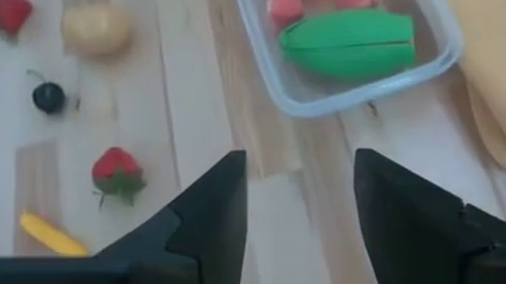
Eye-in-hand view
Operator: If I tell you to grab whichever is farther left in the image, which do you take, the strawberry at (x=3, y=8) or the small pink fruit at (x=283, y=1)?
Robot: the strawberry
Operator: In this frame rotated by 180 degrees, is the small pink fruit at (x=283, y=1) to the left or right of the strawberry at (x=3, y=8)?
Robot: left
